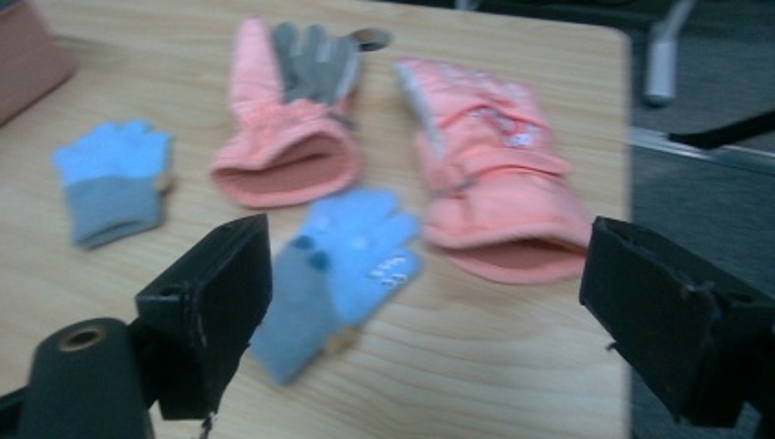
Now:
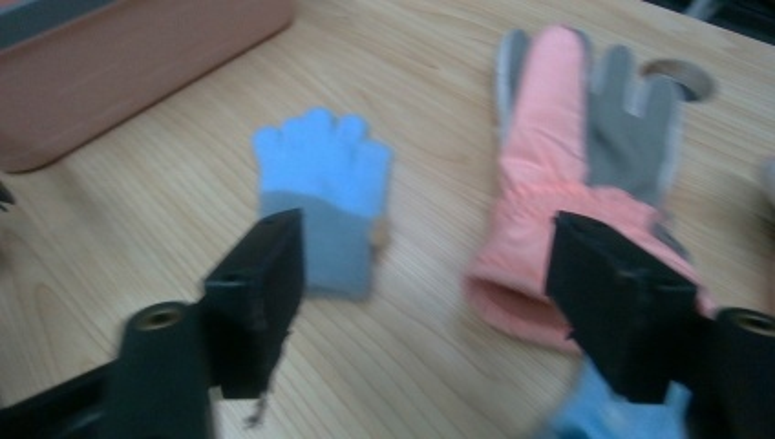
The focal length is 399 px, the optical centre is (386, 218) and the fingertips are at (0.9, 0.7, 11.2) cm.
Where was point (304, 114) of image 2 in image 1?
[93, 130]
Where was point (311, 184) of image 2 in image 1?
[105, 169]
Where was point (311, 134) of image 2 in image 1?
[100, 140]
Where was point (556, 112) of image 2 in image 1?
[256, 67]
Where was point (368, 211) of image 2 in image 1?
[151, 172]
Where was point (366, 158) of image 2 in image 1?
[146, 143]
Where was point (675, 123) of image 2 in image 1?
[351, 60]
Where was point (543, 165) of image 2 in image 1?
[252, 102]
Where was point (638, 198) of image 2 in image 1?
[317, 102]
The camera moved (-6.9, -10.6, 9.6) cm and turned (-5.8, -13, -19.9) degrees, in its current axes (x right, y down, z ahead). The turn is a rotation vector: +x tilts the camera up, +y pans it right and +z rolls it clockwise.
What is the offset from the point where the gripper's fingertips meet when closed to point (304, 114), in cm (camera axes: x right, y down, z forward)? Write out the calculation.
In image 1: (93, 130)
Lens distortion: small
With the camera's turn undone = (93, 130) rotated by (5.8, 13, 19.9) degrees = (253, 27)
Disparity in y = 27 − 114 = -87 px
Pixels from centre = 27 − 218 = -191 px
Depth = (focal length × move down − pixels from centre × move ahead) ÷ disparity = (399 × (-10.6) − (-191) × 9.6) ÷ (-87) = (-4229.4 − (-1833.6)) ÷ (-87) = -2395.8 ÷ (-87) = 27.5 cm
Right of the camera = (x − centre x) × depth ÷ focal length = (304 − 386) × 27.5 ÷ 399 = -5.7 cm
Down from the camera = (y − centre y) × depth ÷ focal length = (114 − 218) × 27.5 ÷ 399 = -7.2 cm
Offset = (right, down, depth) − fingertips = (-5.7, -7.2, 27.5) − (0.9, 0.7, 11.2) = (-6.6, -7.9, 16.3) cm
Between the fingers? no
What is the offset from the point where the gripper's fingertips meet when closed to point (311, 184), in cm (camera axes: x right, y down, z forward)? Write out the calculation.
In image 1: (105, 169)
Lens distortion: small
With the camera's turn undone = (105, 169) rotated by (5.8, 13, 19.9) degrees = (252, 65)
Disparity in y = 65 − 184 = -119 px
Pixels from centre = 65 − 218 = -153 px
Depth = (focal length × move down − pixels from centre × move ahead) ÷ disparity = (399 × (-10.6) − (-153) × 9.6) ÷ (-119) = (-4229.4 − (-1468.8)) ÷ (-119) = -2760.6 ÷ (-119) = 23.2 cm
Right of the camera = (x − centre x) × depth ÷ focal length = (311 − 386) × 23.2 ÷ 399 = -4.4 cm
Down from the camera = (y − centre y) × depth ÷ focal length = (184 − 218) × 23.2 ÷ 399 = -2.0 cm
Offset = (right, down, depth) − fingertips = (-4.4, -2.0, 23.2) − (0.9, 0.7, 11.2) = (-5.3, -2.7, 12.0) cm
Between the fingers? no
